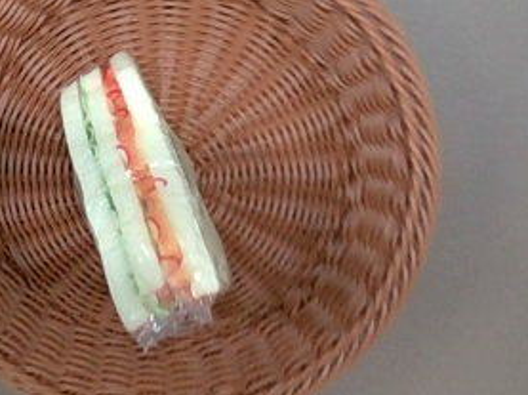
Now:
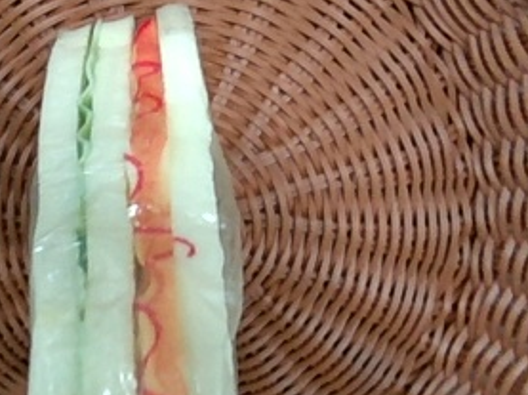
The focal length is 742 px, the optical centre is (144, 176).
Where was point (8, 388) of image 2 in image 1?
[104, 306]
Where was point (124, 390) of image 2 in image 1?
[149, 257]
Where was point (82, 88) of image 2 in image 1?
[84, 117]
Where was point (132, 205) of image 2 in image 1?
[128, 170]
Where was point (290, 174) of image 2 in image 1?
[222, 123]
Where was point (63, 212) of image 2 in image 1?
[95, 186]
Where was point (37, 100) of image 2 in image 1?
[62, 131]
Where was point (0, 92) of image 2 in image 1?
[40, 134]
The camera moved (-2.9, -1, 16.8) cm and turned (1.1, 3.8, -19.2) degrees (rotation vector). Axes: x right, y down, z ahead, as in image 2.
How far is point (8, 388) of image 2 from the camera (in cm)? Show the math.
Same point in image 1: (104, 306)
Lens distortion: small
Corrected for the turn = (104, 306) rotated by (-1.1, -3.8, 19.2) degrees = (12, 293)
Shift in y = 293 − 388 = -95 px
Pixels from centre = 293 − 176 = 117 px
Depth = (focal length × move down − pixels from centre × move ahead) / shift = (742 × (-1) − 117 × 16.8) / (-95) = (-742 − 1965.6) / (-95) = -2707.6 / (-95) = 28.5 cm
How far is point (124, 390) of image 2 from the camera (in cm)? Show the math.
Same point in image 1: (149, 257)
Lens distortion: small
Corrected for the turn = (149, 257) rotated by (-1.1, -3.8, 19.2) degrees = (71, 260)
Shift in y = 260 − 390 = -130 px
Pixels from centre = 260 − 176 = 84 px
Depth = (focal length × move down − pixels from centre × move ahead) / shift = (742 × (-1) − 84 × 16.8) / (-130) = (-742 − 1411.2) / (-130) = -2153.2 / (-130) = 16.6 cm
